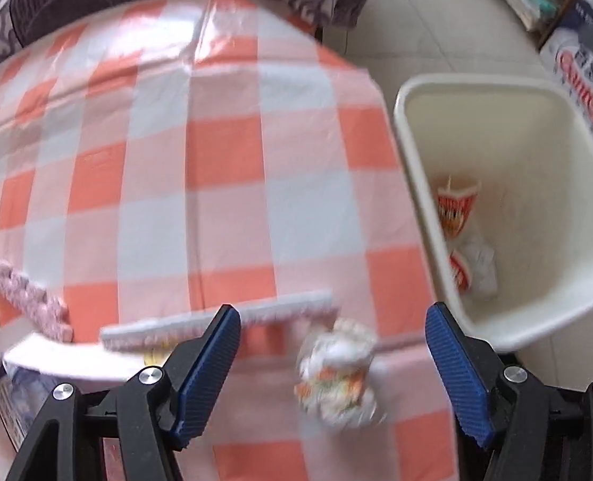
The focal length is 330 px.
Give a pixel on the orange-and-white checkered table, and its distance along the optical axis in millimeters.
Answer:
[234, 142], 224 millimeters

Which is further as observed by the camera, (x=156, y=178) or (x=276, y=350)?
(x=156, y=178)

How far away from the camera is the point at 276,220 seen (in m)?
0.209

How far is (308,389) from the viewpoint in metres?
0.162

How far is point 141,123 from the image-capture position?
232 millimetres

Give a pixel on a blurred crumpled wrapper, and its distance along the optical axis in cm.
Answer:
[340,376], 15.6 cm

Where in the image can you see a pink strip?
[26, 291]

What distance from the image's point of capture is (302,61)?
0.262 meters

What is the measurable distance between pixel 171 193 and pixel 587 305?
0.330 metres

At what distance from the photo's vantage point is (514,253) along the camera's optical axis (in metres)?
0.393

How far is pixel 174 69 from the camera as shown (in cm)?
24.0

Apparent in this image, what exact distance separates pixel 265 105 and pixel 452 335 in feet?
0.677

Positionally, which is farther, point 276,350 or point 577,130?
point 577,130

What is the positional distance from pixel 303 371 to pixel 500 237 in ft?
1.297

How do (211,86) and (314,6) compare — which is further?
(314,6)

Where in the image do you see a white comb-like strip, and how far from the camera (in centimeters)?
(286, 307), 17.2 centimeters

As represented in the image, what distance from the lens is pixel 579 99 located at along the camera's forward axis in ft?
1.618

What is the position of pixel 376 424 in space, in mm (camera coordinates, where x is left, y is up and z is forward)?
(-45, -113, 172)

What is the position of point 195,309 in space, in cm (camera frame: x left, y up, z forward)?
(6.4, -4.3, 19.7)

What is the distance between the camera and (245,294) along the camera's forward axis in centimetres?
19.8

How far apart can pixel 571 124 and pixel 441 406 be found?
1.009 ft
